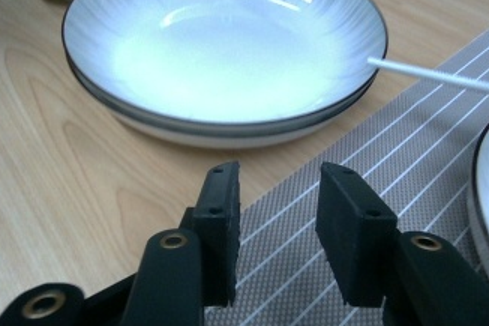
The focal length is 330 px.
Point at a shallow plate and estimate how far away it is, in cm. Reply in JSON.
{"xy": [227, 69], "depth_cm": 20.3}
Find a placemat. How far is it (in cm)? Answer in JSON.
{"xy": [410, 149], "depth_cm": 18.3}
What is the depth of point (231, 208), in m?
0.080
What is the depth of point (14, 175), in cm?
16.1
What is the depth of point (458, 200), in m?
0.164
